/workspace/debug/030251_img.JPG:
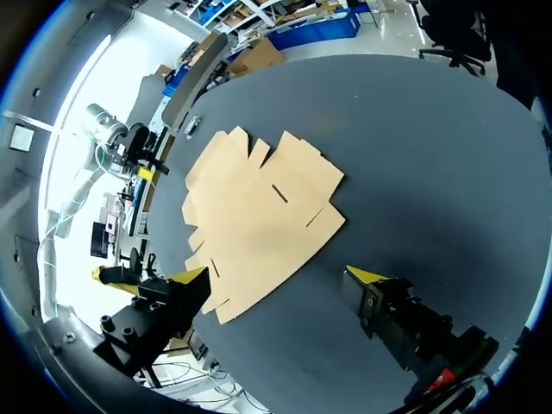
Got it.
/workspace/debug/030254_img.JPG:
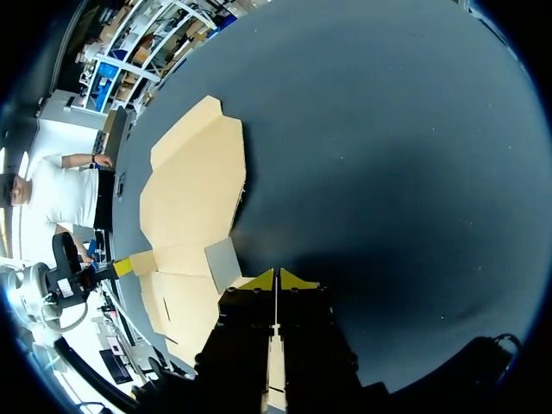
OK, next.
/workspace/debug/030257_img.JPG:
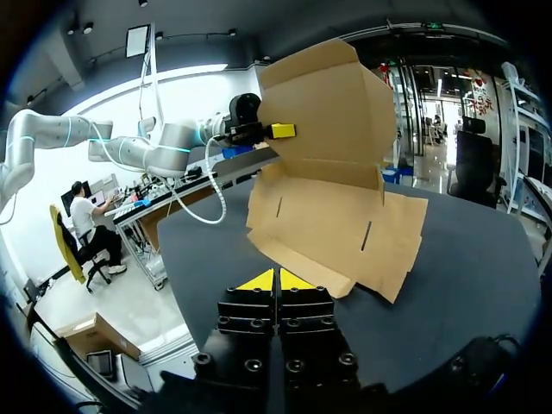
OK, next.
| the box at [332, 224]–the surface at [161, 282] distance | 164cm. |
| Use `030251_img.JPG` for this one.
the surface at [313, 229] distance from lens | 23cm. |
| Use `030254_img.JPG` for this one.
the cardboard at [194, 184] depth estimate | 19cm. |
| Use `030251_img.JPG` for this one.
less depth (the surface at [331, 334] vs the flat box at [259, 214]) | The surface at [331, 334]. |
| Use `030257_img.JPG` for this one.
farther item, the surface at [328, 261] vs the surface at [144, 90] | The surface at [144, 90]. |
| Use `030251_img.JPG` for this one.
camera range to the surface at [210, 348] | 29cm. |
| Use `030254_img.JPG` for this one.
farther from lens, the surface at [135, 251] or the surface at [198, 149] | The surface at [135, 251]. |
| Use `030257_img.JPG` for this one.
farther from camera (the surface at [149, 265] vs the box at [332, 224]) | The surface at [149, 265]. |
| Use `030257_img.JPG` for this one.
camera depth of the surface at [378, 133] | 19cm. |
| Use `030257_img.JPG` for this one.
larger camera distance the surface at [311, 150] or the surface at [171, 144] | The surface at [171, 144]. |
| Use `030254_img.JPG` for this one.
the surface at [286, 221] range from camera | 14cm. |
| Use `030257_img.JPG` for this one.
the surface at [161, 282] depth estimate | 128cm. |
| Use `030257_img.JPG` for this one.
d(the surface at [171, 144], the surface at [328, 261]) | 45cm. |
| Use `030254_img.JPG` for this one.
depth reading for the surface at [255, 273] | 15cm. |
